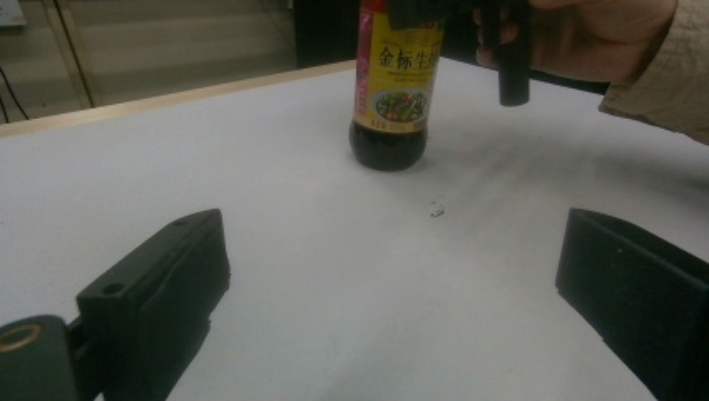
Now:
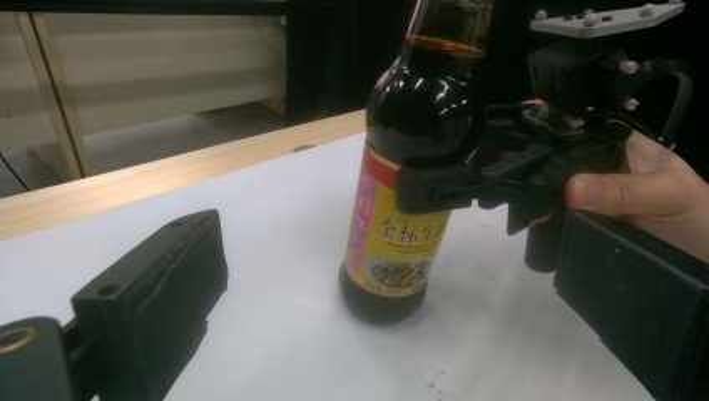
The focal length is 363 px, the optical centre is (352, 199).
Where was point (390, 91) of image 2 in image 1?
out of view
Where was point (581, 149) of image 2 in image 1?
out of view
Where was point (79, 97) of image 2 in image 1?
[105, 85]
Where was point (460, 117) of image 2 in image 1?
out of view
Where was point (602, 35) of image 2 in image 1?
out of view
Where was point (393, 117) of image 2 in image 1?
out of view
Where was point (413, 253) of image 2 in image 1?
[410, 81]
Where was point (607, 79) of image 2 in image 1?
out of view
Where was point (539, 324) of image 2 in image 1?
[533, 173]
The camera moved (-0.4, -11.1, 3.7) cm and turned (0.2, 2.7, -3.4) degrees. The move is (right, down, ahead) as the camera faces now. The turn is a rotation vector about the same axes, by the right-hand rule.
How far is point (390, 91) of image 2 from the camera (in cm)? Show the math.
In image 1: out of view, so can't triangulate
Estimated depth ≈ 18.1 cm
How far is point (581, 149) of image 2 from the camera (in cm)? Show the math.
In image 1: out of view, so can't triangulate
Estimated depth ≈ 17.9 cm
